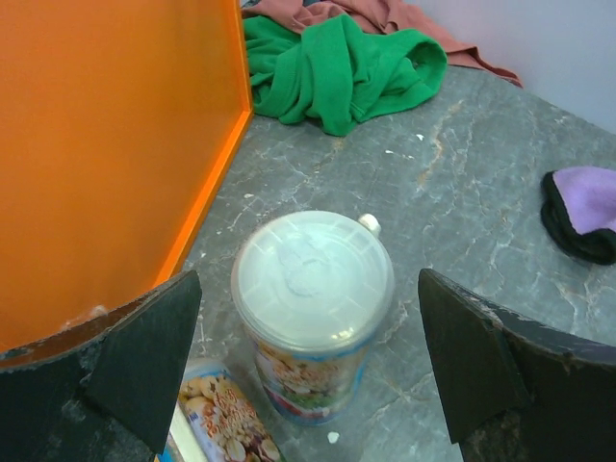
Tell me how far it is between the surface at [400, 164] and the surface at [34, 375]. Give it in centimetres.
It's about 37.8cm.
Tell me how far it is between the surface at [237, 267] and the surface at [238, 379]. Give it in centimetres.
It's about 14.2cm.
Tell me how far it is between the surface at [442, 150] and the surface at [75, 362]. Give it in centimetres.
It's about 40.6cm.
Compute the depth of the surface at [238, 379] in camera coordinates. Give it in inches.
Approximately 10.3in.
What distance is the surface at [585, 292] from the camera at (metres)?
Depth: 0.307m.
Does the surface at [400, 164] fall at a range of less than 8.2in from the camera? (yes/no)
no
